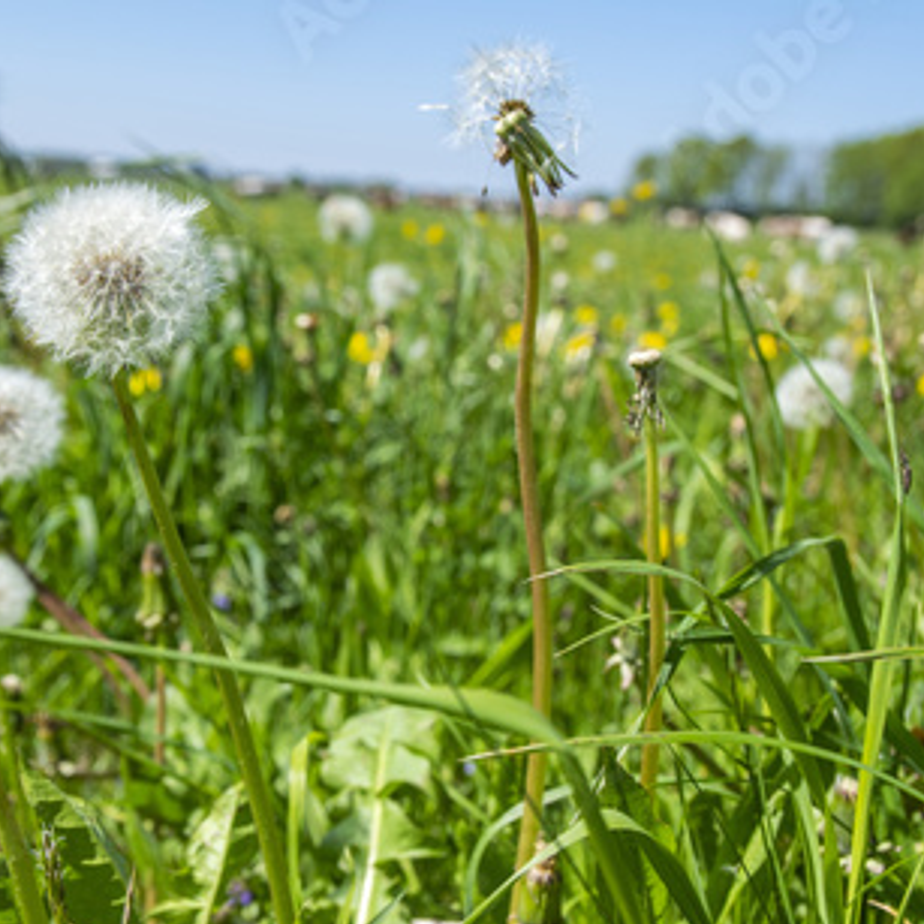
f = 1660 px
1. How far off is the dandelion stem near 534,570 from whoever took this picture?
34.7 cm
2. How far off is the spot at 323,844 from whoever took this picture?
47.5 cm
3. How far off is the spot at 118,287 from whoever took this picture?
35.0 cm
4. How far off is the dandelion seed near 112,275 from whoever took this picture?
34.9 cm
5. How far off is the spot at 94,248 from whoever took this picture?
35.1 cm
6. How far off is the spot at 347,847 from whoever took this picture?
47.4 cm
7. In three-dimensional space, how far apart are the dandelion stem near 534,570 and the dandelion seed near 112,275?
10.8 cm
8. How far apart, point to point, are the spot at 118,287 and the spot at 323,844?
19.4 cm
